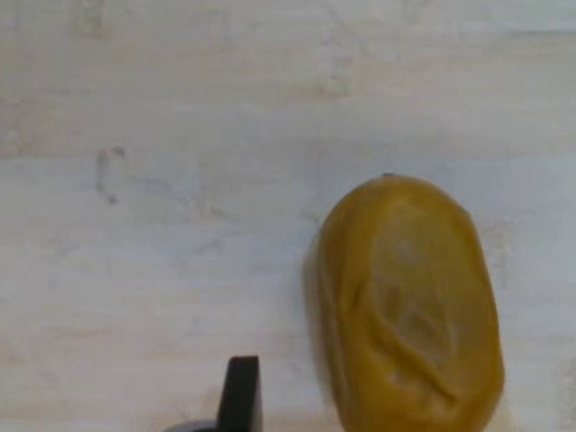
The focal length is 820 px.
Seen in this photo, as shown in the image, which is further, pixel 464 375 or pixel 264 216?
pixel 264 216

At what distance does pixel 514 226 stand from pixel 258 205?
0.320 ft

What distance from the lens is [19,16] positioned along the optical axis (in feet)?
1.135

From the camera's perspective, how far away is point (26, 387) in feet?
1.012

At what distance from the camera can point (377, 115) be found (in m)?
0.324

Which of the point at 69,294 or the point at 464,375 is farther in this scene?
the point at 69,294

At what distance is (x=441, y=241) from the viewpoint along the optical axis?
9.96 inches

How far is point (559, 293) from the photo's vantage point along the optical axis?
30.2 cm

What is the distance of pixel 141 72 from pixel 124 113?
0.061ft

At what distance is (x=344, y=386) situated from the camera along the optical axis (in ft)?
0.834

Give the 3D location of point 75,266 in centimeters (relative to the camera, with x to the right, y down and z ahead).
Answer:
(-8.3, 2.0, 31.9)

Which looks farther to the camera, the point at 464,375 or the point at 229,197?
the point at 229,197

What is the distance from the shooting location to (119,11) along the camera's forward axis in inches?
13.49

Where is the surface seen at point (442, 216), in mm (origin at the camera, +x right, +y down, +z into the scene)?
(48, 0, 257)

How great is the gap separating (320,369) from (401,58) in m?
0.127

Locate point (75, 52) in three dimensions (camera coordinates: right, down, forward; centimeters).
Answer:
(-8.7, -6.7, 34.0)

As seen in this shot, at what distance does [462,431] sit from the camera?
0.796ft

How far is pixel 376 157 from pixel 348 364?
0.100 metres

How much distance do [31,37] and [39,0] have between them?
0.017 meters

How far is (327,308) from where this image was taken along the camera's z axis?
0.261m
